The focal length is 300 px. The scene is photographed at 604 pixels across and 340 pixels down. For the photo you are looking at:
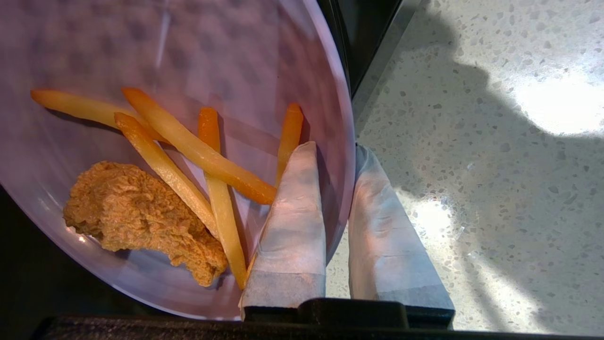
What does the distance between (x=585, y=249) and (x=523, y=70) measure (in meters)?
0.112

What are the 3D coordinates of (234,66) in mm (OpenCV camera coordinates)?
(-40, -60, 172)

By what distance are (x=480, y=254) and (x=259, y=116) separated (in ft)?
0.575

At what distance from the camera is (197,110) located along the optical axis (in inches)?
7.49

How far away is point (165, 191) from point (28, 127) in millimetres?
90

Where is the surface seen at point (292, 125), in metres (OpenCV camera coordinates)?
(-0.006, -0.023, 0.158)

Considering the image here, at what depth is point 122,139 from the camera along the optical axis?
20.2 cm

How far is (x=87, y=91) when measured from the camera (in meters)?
0.187

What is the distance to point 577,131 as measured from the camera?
16.0cm

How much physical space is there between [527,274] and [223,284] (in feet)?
0.655

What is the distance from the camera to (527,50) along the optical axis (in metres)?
0.158

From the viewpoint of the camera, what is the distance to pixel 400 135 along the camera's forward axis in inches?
7.81

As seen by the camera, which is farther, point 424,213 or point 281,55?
point 424,213

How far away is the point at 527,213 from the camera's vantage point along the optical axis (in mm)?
185

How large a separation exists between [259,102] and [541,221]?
185mm

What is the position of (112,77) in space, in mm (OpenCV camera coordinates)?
(-120, -59, 187)

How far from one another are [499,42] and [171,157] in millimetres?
199

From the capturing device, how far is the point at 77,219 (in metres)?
0.176

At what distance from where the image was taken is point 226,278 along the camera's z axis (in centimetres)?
19.3
